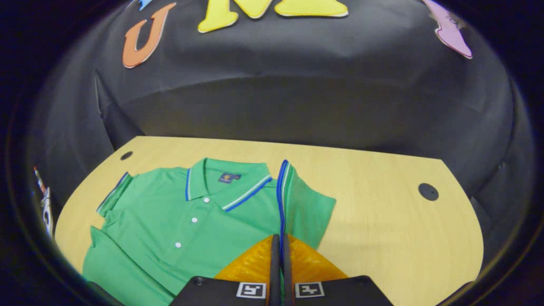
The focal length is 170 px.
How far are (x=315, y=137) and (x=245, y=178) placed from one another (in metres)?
0.206

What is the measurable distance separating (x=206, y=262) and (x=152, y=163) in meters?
0.347

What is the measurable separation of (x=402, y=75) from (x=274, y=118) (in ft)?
1.057

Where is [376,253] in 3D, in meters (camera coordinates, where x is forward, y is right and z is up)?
(0.151, 0.134, -0.145)

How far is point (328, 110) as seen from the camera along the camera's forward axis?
1.142 feet

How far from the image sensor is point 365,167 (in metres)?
0.322

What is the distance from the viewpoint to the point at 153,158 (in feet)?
1.310

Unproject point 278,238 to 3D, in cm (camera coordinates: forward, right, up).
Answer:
(12.4, 0.5, -8.0)

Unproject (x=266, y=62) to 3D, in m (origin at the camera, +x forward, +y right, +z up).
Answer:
(0.312, -0.014, 0.216)

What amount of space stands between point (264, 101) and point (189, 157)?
0.787 ft

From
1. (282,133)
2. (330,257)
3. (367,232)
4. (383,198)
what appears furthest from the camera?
(282,133)

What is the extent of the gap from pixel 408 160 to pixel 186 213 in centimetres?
49.8

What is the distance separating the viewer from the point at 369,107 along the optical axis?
0.315m

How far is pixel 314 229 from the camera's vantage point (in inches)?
7.97

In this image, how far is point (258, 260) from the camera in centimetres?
9.2

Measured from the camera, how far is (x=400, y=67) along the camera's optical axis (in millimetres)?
232

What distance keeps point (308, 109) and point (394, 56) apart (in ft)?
0.810

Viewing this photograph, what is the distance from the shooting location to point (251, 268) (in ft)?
0.263

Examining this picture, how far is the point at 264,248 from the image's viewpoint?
10.9cm

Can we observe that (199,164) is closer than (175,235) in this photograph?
No

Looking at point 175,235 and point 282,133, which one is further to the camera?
point 282,133

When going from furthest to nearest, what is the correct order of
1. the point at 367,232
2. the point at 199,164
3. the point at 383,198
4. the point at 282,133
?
the point at 282,133 > the point at 199,164 > the point at 383,198 > the point at 367,232

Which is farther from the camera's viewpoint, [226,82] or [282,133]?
[282,133]
